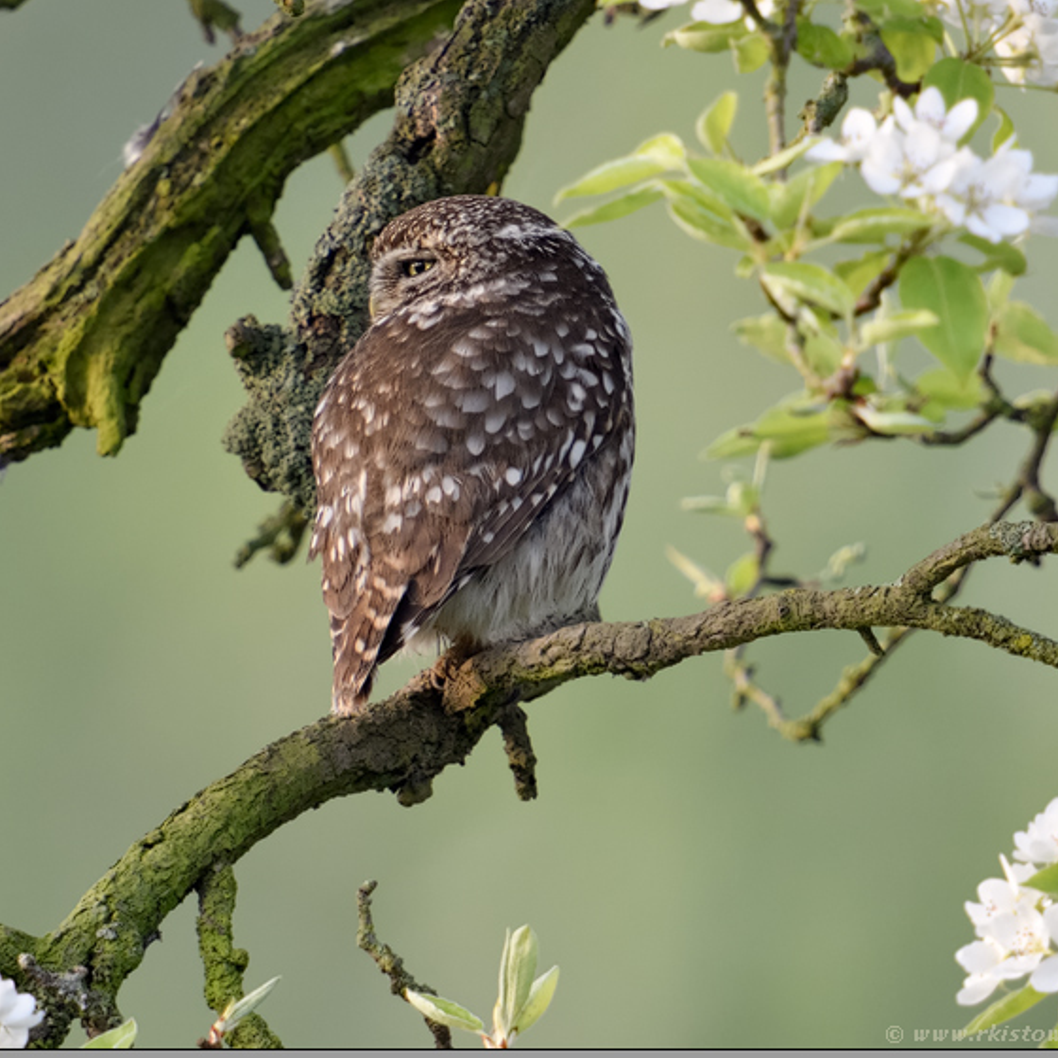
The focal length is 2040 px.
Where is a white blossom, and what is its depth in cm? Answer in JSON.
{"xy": [1002, 197], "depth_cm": 61.2}
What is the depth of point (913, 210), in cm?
61.3
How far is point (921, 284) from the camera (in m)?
0.62
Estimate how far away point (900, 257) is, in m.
0.62
